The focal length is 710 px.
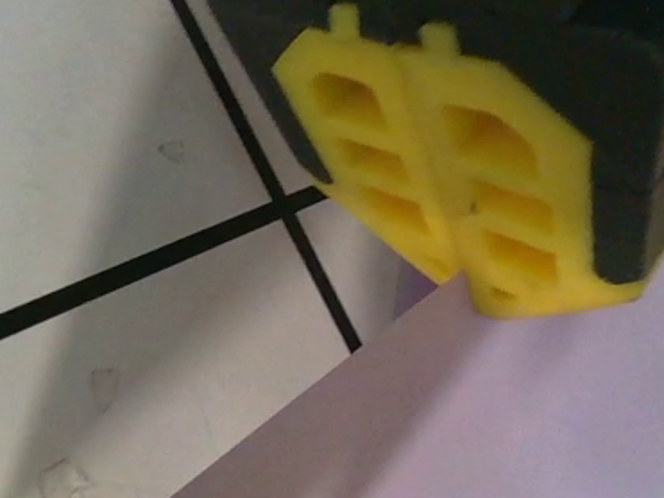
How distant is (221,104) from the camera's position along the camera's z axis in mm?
144

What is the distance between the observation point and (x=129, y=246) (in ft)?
0.405

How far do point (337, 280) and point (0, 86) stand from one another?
7.3 centimetres

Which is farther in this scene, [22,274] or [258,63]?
[22,274]

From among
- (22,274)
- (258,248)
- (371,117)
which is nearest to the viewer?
(371,117)

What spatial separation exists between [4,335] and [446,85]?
0.256 feet

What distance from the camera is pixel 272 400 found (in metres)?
0.130

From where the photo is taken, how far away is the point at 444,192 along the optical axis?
8.9 centimetres

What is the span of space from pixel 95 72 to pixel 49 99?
11 millimetres

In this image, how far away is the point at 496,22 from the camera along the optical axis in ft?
0.200

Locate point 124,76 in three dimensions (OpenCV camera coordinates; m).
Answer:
(-0.040, -0.033, 0.134)

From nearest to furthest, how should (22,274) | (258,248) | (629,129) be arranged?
(629,129), (22,274), (258,248)

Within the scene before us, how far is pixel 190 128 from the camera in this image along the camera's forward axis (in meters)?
0.138

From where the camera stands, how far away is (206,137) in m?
0.140

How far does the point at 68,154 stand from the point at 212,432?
0.181ft

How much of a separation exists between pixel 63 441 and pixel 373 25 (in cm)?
7.8

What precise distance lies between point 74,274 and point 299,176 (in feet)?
0.174

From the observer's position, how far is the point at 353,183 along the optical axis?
10.2 centimetres

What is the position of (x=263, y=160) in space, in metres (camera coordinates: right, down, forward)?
(-0.014, -0.018, 0.146)

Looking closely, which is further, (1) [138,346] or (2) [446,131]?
(1) [138,346]

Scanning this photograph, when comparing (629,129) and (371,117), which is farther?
(371,117)

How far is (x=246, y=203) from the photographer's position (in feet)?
0.460

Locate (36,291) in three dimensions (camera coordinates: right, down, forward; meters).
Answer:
(-0.048, 0.007, 0.112)
